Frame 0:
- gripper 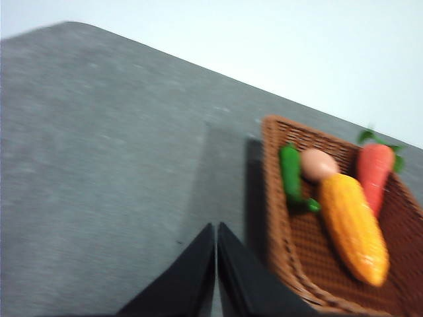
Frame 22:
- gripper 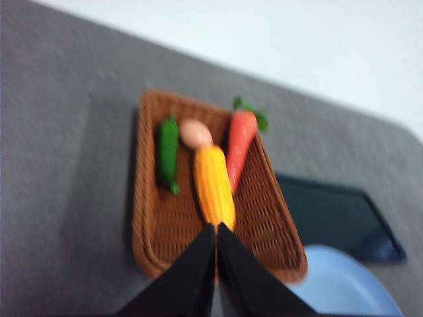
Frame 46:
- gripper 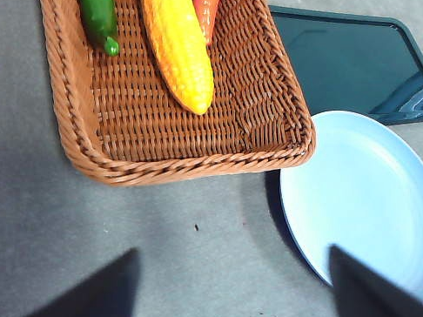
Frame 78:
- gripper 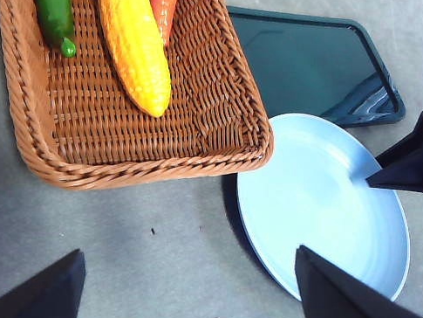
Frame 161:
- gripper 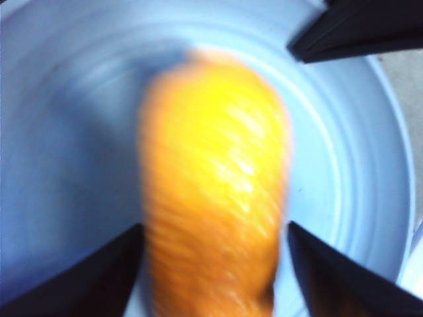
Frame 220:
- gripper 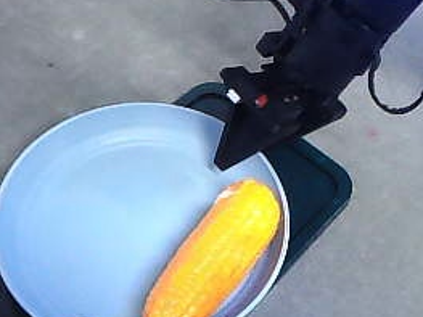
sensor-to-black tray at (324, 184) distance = 57.6 centimeters
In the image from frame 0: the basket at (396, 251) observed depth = 32.6 centimeters
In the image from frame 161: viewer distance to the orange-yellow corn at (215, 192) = 10.7 centimeters
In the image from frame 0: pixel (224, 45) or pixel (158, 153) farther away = Pixel (224, 45)
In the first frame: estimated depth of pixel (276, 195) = 26.1 centimeters
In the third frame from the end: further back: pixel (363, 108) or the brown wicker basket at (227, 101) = Pixel (363, 108)
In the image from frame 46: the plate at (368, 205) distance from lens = 39.8 centimeters
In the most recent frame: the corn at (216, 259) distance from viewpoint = 48.9 centimeters
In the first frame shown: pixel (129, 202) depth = 28.4 centimeters
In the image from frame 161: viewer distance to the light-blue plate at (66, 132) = 13.2 centimeters
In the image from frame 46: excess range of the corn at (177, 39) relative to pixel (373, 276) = 23.1 centimeters
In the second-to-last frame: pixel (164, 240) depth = 11.1 centimeters
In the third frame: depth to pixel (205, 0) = 37.7 centimeters
